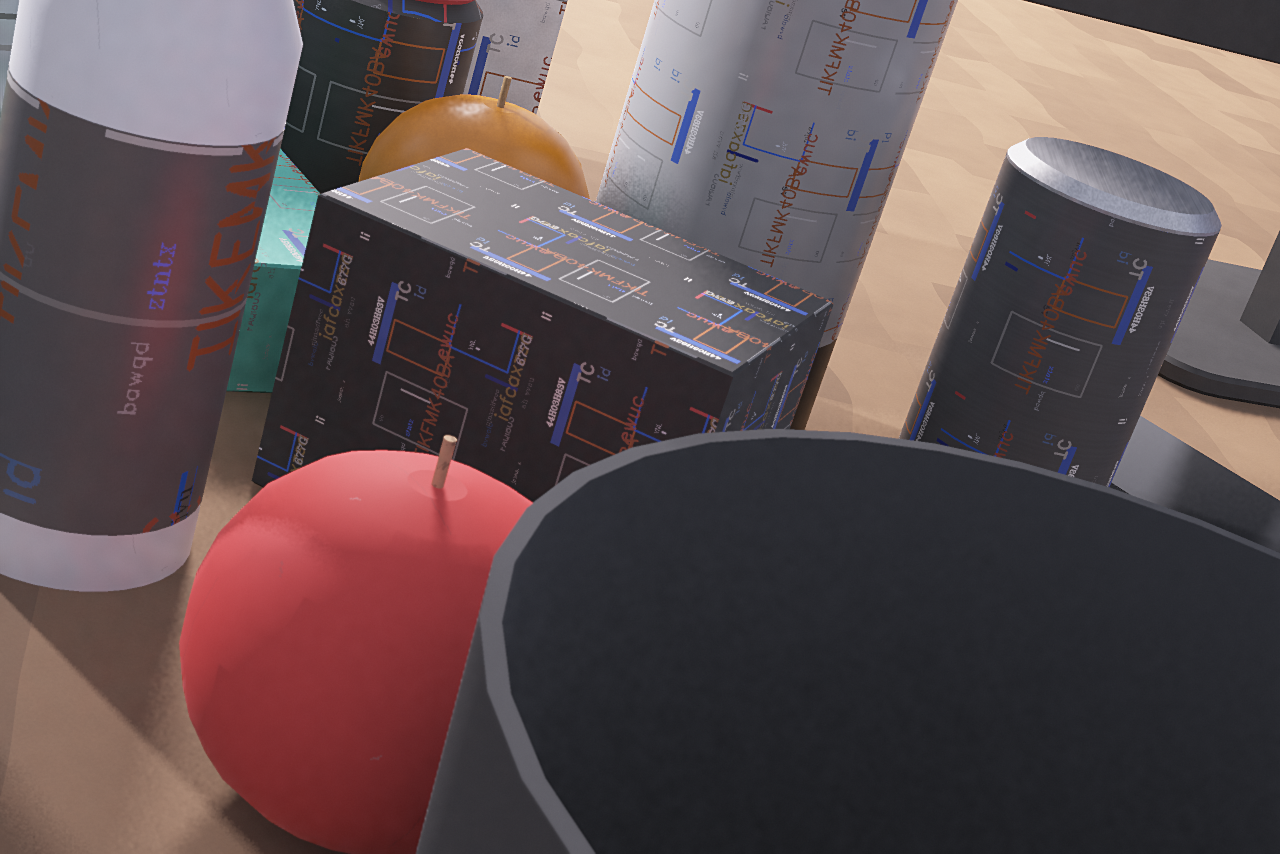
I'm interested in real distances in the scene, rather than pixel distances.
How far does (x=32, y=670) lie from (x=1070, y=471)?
0.31 meters

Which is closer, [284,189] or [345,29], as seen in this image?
[284,189]

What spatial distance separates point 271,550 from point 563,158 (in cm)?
29.9

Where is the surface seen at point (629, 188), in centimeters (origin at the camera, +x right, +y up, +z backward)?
(-0.3, 7.3, -59.5)

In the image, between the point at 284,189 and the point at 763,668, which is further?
the point at 284,189

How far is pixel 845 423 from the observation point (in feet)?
2.21

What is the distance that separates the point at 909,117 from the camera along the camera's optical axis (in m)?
0.59

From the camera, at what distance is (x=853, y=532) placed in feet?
1.17

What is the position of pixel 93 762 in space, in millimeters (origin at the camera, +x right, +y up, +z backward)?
(-109, -67, -391)

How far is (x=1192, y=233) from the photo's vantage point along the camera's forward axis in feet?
1.81

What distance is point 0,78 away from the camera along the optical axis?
612 mm

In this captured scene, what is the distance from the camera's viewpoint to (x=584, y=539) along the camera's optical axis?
0.31m

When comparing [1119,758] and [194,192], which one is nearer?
[1119,758]

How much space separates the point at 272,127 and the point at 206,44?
0.03 m

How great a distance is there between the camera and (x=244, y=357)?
0.55 metres

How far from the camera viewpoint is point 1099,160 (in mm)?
585

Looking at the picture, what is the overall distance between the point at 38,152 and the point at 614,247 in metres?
0.16
